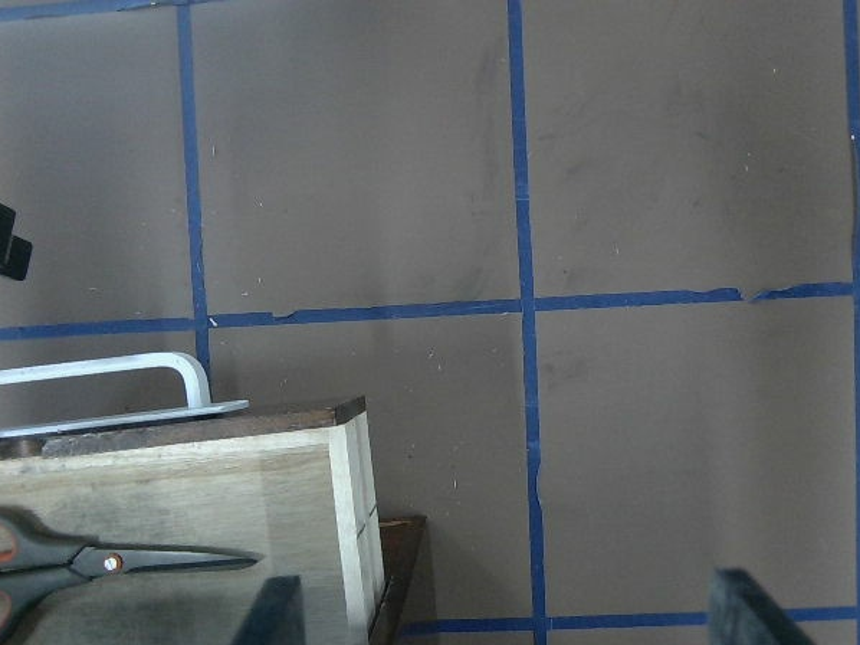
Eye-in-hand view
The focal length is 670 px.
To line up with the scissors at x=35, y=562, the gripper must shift left.
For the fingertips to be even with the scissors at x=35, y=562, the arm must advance 17.6 cm.
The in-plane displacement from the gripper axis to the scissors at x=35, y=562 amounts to 23.0 cm left and 7.3 cm down.
